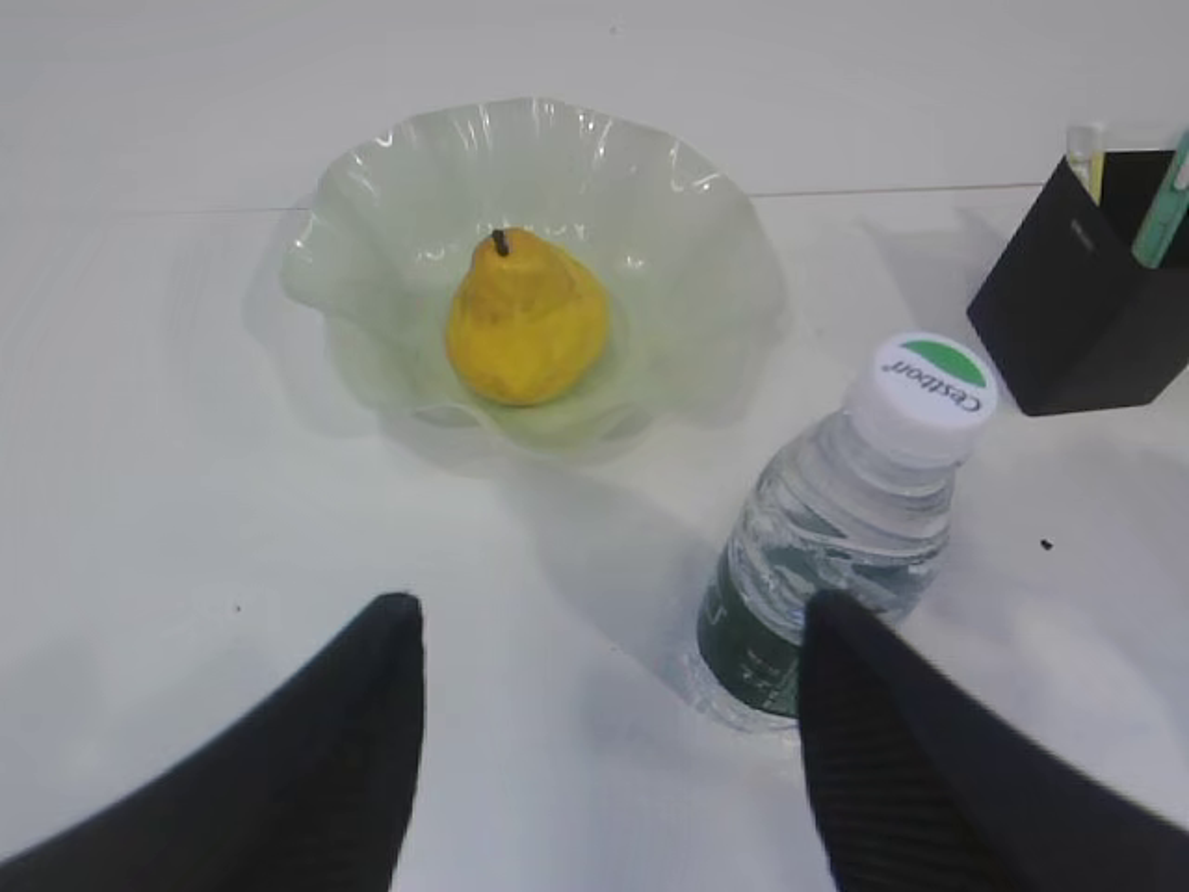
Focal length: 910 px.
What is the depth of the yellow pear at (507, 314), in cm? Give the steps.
True span ≈ 6.9 cm
Edge pixels: (456, 292), (600, 356)
Apparent span = √((600 - 456)² + (356 - 292)²) = 158 px
Distance = focal length · true span / apparent span = 910 · 6.9 / 158 = 39.7 cm
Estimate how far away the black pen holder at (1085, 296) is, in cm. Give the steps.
True span ≈ 11.8 cm
Edge pixels: (1067, 165), (1092, 408)
Apparent span = √((1092 - 1067)² + (408 - 165)²) = 244 px
Distance = focal length · true span / apparent span = 910 · 11.8 / 244 = 44.0 cm
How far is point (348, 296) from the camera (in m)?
0.41
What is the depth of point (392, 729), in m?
0.10
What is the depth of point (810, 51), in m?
0.63
